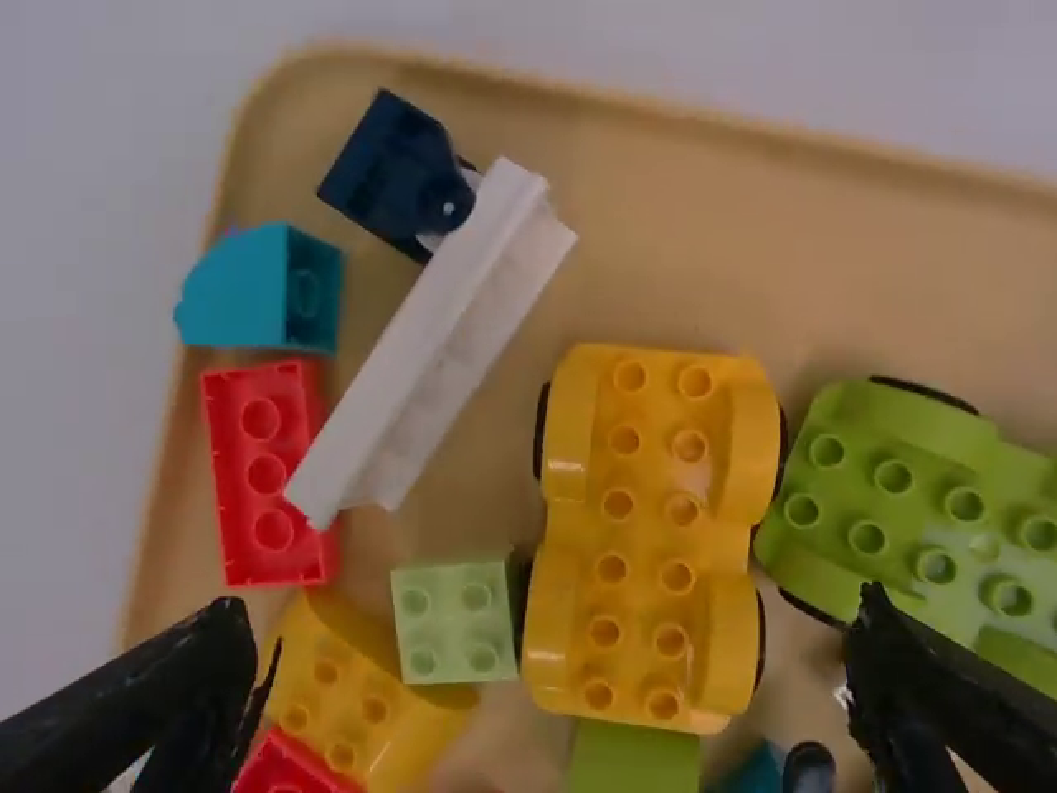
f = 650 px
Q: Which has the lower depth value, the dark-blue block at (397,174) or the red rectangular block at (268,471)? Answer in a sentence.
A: The dark-blue block is nearer the lens.
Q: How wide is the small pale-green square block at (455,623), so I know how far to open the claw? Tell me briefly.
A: Around 3.2 cm across.
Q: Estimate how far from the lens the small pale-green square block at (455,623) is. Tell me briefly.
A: Approximately 17.2 cm.
